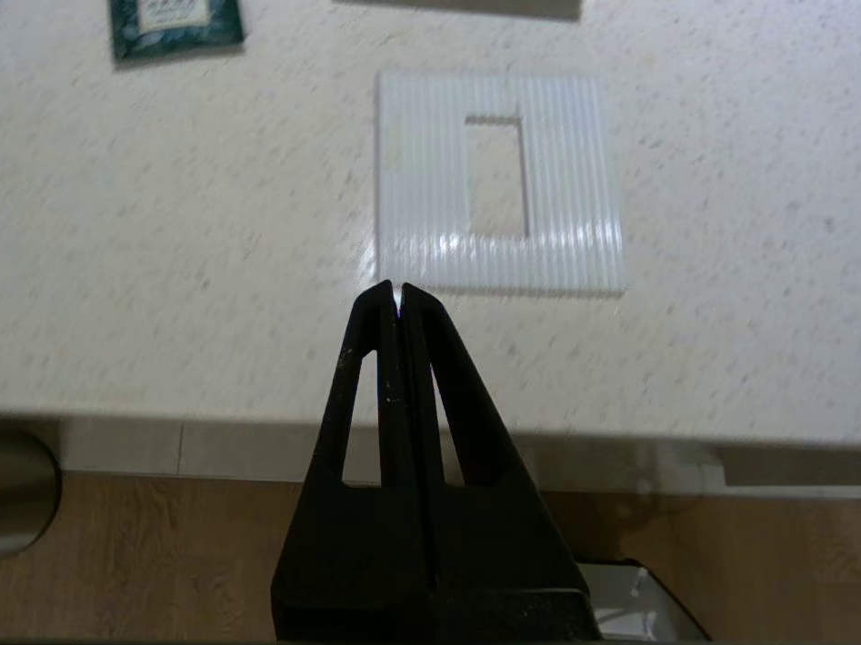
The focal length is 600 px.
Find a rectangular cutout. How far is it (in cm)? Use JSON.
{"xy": [499, 182], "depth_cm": 31.1}
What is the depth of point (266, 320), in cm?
28.5
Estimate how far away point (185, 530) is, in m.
1.064
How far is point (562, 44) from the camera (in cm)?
33.4
